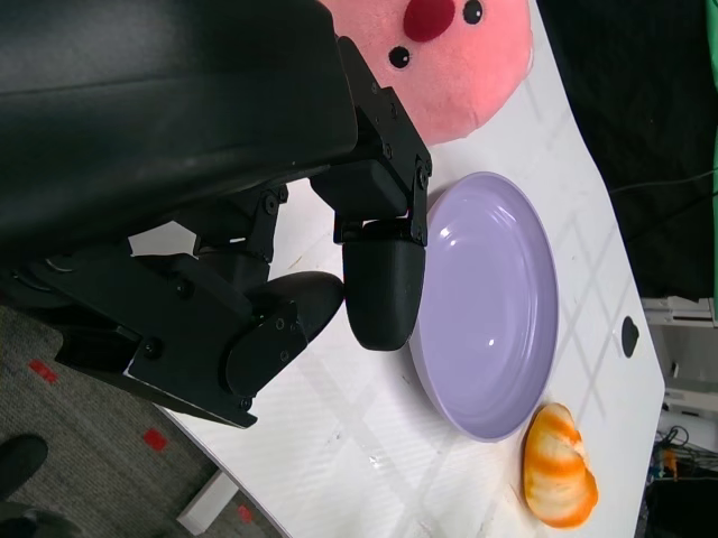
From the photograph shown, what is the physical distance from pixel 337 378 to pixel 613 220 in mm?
508

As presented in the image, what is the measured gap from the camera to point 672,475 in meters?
2.492

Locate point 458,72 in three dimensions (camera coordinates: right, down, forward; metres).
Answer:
(0.044, -0.094, 0.212)

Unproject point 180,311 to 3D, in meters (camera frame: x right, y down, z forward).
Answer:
(-0.035, 0.008, 0.083)

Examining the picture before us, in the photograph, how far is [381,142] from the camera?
0.116 meters

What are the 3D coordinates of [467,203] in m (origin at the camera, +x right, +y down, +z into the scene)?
(0.076, -0.049, 0.334)

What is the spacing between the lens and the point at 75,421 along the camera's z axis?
30.33 inches

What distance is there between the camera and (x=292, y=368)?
23.0 cm

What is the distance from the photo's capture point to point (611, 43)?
707mm

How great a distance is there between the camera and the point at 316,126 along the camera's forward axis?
0.267ft

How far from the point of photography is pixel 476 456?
0.347 metres

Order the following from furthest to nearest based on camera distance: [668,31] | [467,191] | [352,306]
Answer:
[668,31] → [467,191] → [352,306]

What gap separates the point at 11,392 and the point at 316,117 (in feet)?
2.874

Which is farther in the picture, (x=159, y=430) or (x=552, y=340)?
(x=159, y=430)

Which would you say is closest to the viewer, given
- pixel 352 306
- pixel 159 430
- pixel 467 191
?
pixel 352 306

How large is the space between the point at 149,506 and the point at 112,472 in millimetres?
105

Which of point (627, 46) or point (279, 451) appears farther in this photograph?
point (627, 46)

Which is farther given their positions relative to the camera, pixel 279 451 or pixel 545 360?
pixel 545 360

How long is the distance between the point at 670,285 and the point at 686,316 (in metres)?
0.089

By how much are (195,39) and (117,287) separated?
0.041m

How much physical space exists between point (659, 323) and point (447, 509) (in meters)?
0.897

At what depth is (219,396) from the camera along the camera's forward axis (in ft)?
0.299

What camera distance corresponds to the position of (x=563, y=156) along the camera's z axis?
0.494 metres
